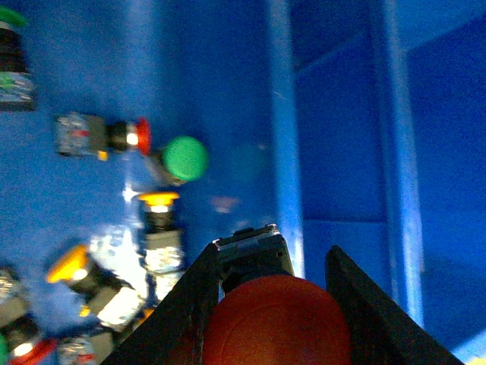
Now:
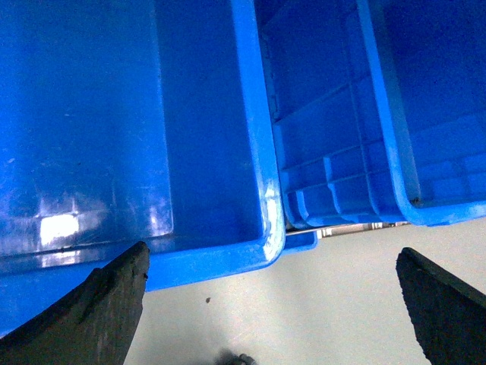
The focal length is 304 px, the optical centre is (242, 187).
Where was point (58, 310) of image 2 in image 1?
on the gripper
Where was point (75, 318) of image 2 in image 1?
on the gripper
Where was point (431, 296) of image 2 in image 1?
on the gripper
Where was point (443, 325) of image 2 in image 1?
on the gripper
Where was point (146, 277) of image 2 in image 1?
on the gripper
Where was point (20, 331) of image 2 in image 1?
on the gripper
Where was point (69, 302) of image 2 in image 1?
on the gripper
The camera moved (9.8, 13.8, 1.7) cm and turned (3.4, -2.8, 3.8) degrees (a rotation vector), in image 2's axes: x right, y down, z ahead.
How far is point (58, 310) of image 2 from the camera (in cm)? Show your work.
In image 1: it moves with the camera, so can't triangulate
Depth by eye ≈ 6.8 cm
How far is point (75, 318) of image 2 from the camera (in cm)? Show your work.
In image 1: it moves with the camera, so can't triangulate
Depth by eye ≈ 6.6 cm
